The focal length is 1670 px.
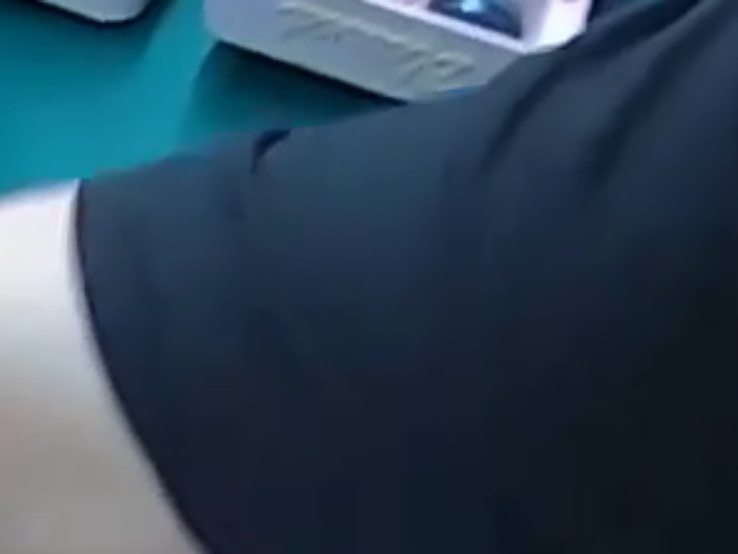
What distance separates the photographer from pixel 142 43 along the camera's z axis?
0.587 metres

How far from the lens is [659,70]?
241 mm

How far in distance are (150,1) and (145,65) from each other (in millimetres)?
23

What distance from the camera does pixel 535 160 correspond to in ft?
0.794

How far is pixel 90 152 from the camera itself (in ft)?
1.953

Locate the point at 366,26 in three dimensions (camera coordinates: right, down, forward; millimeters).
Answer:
(-1, -81, 537)

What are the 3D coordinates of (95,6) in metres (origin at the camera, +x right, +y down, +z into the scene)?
(-0.097, -0.096, 0.581)

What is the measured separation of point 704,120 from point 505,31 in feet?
1.034

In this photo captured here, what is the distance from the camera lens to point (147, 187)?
0.909 feet

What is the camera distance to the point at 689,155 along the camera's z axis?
233mm

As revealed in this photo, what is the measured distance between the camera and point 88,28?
1.930 feet

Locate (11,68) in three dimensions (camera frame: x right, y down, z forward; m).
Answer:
(-0.129, -0.075, 0.592)

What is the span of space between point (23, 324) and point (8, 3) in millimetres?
359

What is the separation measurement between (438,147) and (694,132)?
0.139 feet

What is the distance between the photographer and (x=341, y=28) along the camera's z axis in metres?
0.539

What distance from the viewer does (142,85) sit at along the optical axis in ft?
1.934
